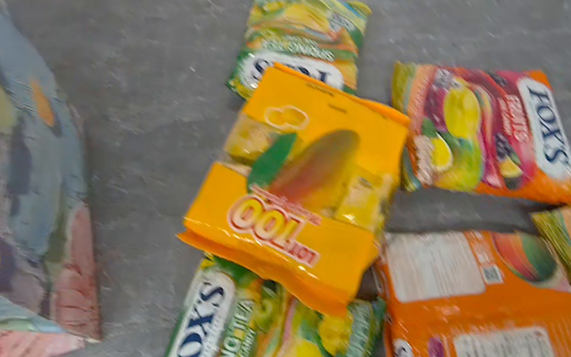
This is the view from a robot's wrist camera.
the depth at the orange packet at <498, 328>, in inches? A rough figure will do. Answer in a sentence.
In this image, the depth of the orange packet at <498, 328> is roughly 13 inches.

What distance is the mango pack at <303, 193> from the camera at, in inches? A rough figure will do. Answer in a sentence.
The mango pack at <303, 193> appears at a camera distance of 13 inches.

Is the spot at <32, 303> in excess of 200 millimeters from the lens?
yes

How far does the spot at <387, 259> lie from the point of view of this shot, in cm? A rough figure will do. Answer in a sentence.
The distance from the camera to the spot at <387, 259> is 35 centimeters.

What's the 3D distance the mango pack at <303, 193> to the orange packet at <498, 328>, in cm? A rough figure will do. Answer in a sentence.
Measured point to point, the mango pack at <303, 193> and the orange packet at <498, 328> are 16 centimeters apart.

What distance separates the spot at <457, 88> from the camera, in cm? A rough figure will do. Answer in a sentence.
The spot at <457, 88> has a depth from the camera of 41 centimeters.

